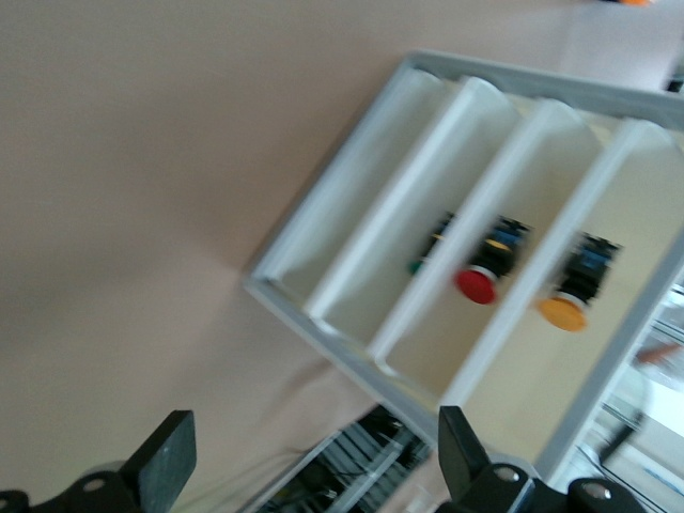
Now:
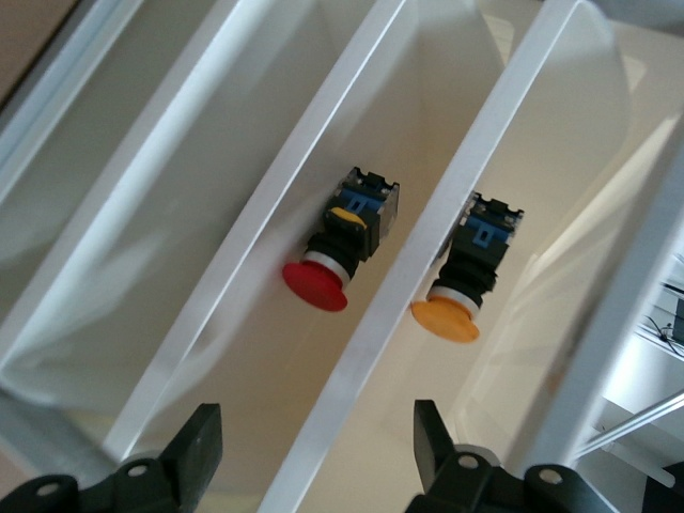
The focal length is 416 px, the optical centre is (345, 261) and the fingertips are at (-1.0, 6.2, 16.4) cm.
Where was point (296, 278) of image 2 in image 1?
[463, 279]
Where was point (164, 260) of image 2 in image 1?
[381, 266]
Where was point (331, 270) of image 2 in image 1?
[485, 275]
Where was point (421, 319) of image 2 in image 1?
[545, 311]
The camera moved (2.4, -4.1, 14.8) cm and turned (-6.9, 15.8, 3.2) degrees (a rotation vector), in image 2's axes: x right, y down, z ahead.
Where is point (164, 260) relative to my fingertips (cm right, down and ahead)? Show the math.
In image 1: (381, 266)
Lens distortion: small
Corrected for the turn = (381, 266) rotated by (6.9, -15.8, -3.2) degrees = (264, 216)
Disparity in x = 264 - 164 = 100 px
Pixels from centre = 264 - 345 = -81 px
Depth = (focal length * move right - pixels from centre * move ahead) / disparity = (416 * 2.4 - (-81) * 14.8) / 100 = (998.4 - (-1198.8)) / 100 = 2197.2 / 100 = 22.0 cm
Right of the camera = (x - centre x) * depth / focal length = (164 - 345) * 22.0 / 416 = -9.6 cm
Down from the camera = (y - centre y) * depth / focal length = (260 - 261) * 22.0 / 416 = -0.1 cm
From the fingertips = (right, down, depth) - fingertips = (-9.6, -0.1, 22.0) - (-1.0, 6.2, 16.4) = (-8.6, -6.3, 5.6) cm
If I closed now, would that point be between the fingertips? no
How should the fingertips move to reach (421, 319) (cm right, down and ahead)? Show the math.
In image 1: (545, 311)
Lens distortion: small
Corrected for the turn = (545, 311) rotated by (6.9, -15.8, -3.2) degrees = (418, 251)
Disparity in y = 251 - 319 = -68 px
Pixels from centre = 251 - 261 = -10 px
Depth = (focal length * move down - pixels from centre * move ahead) / disparity = (416 * (-4.1) - (-10) * 14.8) / (-68) = (-1705.6 - (-148)) / (-68) = -1557.6 / (-68) = 22.9 cm
Right of the camera = (x - centre x) * depth / focal length = (421 - 345) * 22.9 / 416 = 4.2 cm
Down from the camera = (y - centre y) * depth / focal length = (319 - 261) * 22.9 / 416 = 3.2 cm
From the fingertips = (right, down, depth) - fingertips = (4.2, 3.2, 22.9) - (-1.0, 6.2, 16.4) = (5.2, -3.0, 6.5) cm
If I closed now, would that point be between the fingertips? no
